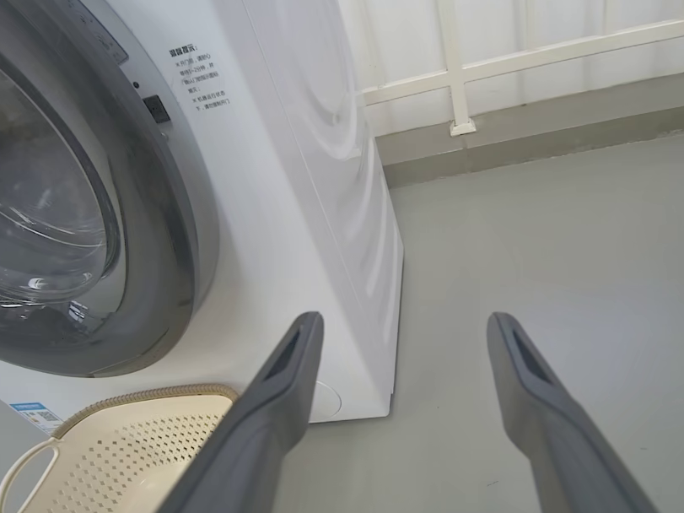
What is the distance between the camera and point (161, 272)?
14.6 in
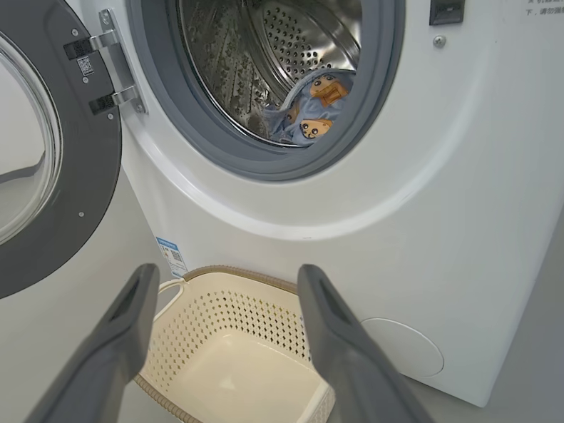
What is the distance between the camera and point (314, 196)?
16.4 in
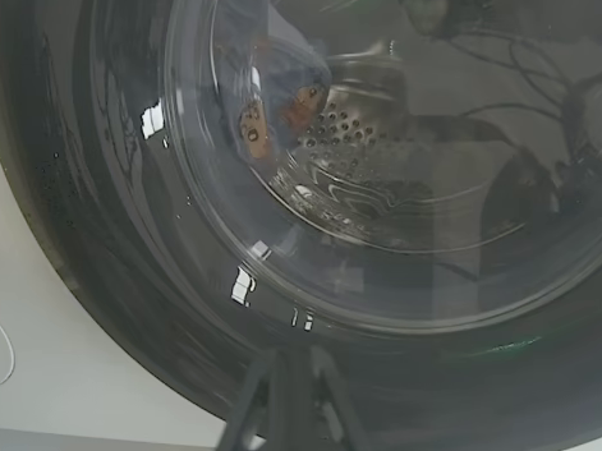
What is the distance between the camera and point (156, 54)?
13.6 in
